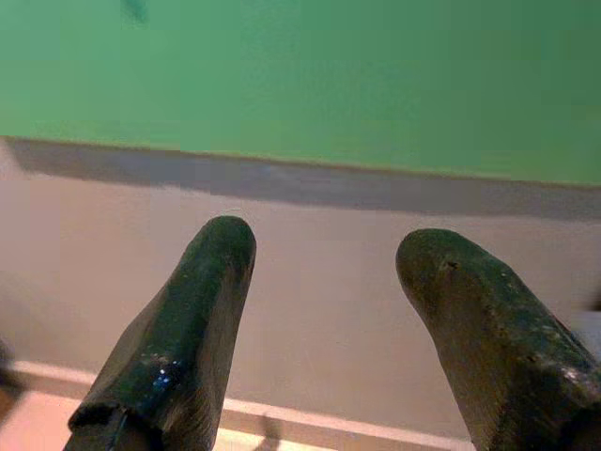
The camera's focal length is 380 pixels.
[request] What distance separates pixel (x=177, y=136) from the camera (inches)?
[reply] 13.2 in or so.
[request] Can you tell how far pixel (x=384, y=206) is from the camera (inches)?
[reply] Pixel (x=384, y=206) sits about 14.2 in away.
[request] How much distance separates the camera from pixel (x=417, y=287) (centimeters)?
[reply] It's 9.2 cm away.
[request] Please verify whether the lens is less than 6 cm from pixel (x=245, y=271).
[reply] No.
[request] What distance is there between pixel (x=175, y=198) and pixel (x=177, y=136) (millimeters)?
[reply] Estimated: 80 mm.
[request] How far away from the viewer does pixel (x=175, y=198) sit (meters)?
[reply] 0.394 m or so.
